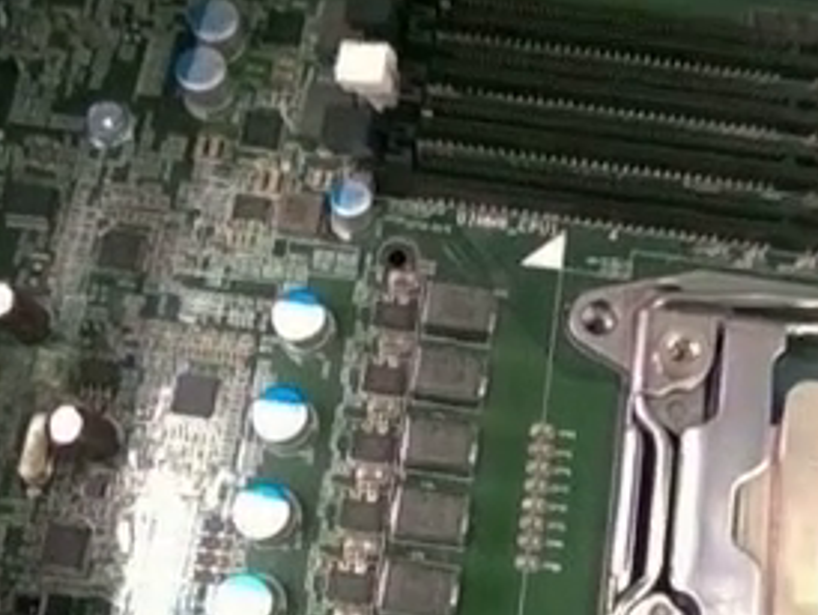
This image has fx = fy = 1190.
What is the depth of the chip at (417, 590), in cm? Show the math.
Actual size: about 1.0 cm
Opposite edges: (379, 585), (454, 595)
Size in the image = sqrt((454 - 379)^2 + (595 - 585)^2) = 76 px
Distance = focal length * actual size / size in the image = 1190 * 1.0 / 76 = 15.7 cm
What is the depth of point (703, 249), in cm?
18.8
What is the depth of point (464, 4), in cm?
19.6
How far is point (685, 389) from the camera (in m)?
0.176
